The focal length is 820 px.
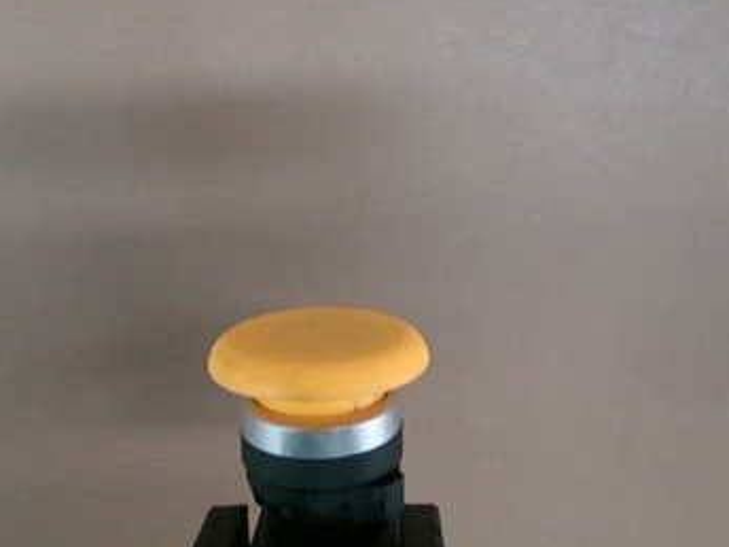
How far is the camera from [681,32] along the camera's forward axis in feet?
1.007

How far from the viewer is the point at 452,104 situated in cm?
31.6

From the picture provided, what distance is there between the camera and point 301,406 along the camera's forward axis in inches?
5.46

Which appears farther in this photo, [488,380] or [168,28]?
[488,380]

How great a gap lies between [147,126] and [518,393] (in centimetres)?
18.5

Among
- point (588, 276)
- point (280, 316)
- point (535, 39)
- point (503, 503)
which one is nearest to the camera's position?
point (280, 316)

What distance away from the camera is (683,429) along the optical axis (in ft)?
1.130

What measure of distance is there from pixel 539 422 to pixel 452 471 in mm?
42

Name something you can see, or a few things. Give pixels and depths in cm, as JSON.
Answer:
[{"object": "orange-yellow cap", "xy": [321, 350], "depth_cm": 14.3}]

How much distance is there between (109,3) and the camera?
31.1 centimetres

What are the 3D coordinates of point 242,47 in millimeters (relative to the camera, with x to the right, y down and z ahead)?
(-47, -87, 313)

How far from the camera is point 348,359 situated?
140 mm

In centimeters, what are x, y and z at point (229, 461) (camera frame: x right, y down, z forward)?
(-5.7, 8.0, 35.4)

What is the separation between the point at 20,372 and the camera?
0.347 m

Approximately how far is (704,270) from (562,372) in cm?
7.0

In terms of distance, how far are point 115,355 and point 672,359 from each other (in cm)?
23.1

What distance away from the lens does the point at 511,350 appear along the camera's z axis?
1.111 ft
